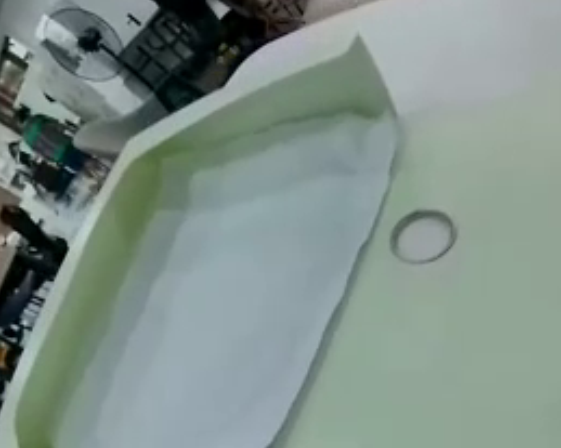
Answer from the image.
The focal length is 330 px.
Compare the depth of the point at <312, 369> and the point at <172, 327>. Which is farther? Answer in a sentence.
Of the point at <312, 369> and the point at <172, 327>, the one with the larger depth is the point at <172, 327>.
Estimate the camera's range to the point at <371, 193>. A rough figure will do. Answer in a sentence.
In camera coordinates, the point at <371, 193> has a depth of 0.18 meters.
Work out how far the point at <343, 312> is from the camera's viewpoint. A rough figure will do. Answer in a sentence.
The distance between the lens and the point at <343, 312> is 0.15 meters.
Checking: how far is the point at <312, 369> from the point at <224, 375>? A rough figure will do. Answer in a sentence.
The 3D distance between the point at <312, 369> and the point at <224, 375> comes to 0.05 meters.
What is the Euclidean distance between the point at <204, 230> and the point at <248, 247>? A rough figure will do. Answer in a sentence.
The vector from the point at <204, 230> to the point at <248, 247> has a length of 0.05 meters.
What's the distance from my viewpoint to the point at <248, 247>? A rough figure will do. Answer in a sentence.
From the lens, the point at <248, 247> is about 0.21 meters away.
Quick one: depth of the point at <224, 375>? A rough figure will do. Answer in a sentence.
The point at <224, 375> lies at roughly 0.16 meters from the camera.
